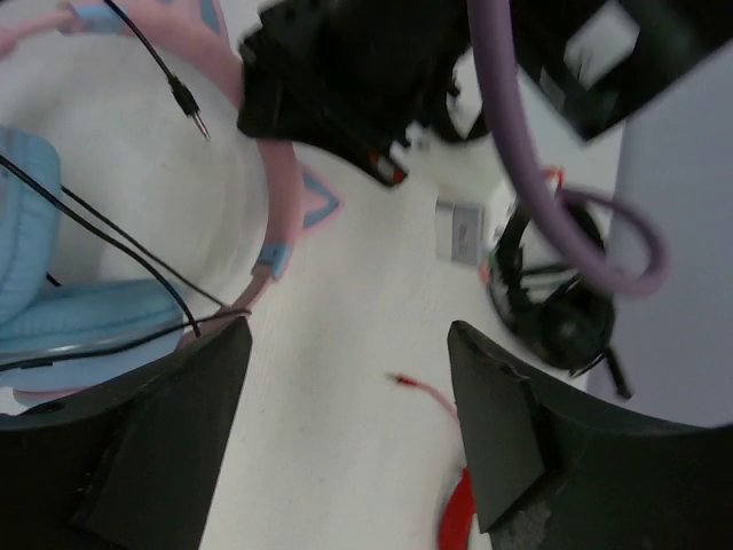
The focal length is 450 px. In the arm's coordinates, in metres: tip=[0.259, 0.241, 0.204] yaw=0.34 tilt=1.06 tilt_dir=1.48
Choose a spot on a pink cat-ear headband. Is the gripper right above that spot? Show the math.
Pink cat-ear headband: pixel (187, 28)
Spot straight below the gripper: (188, 311)
Gap right in the picture: about -0.023 m
Gap up in the picture: about 0.154 m
Picture right, in the arm's axes = (cos(yaw), sin(yaw)) = (cos(0.34), sin(0.34)) = (0.943, 0.333)
Picture up, in the arm's axes = (-sin(yaw), cos(yaw)) = (-0.333, 0.943)
Move = gap right * picture right + gap up * picture up = -0.023 * (0.943, 0.333) + 0.154 * (-0.333, 0.943) = (-0.073, 0.138) m
Target = tip + move = (0.259, 0.241) + (-0.073, 0.138) = (0.186, 0.379) m
Length of the move = sqrt((-0.073)^2 + 0.138^2) = 0.156 m
Lined up (within 0.02 m)? 0.156 >= 0.02, so no
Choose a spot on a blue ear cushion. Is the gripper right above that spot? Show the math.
Blue ear cushion: pixel (89, 314)
Spot straight below the gripper: (188, 311)
Gap right in the picture: about -0.066 m
Gap up in the picture: about 0.003 m
Picture right, in the arm's axes = (cos(yaw), sin(yaw)) = (cos(0.34), sin(0.34)) = (0.943, 0.333)
Picture up, in the arm's axes = (-sin(yaw), cos(yaw)) = (-0.333, 0.943)
Move = gap right * picture right + gap up * picture up = -0.066 * (0.943, 0.333) + 0.003 * (-0.333, 0.943) = (-0.063, -0.019) m
Target = tip + move = (0.259, 0.241) + (-0.063, -0.019) = (0.196, 0.222) m
Length of the move = sqrt((-0.063)^2 + (-0.019)^2) = 0.066 m
Lined up (within 0.02 m)? 0.066 >= 0.02, so no
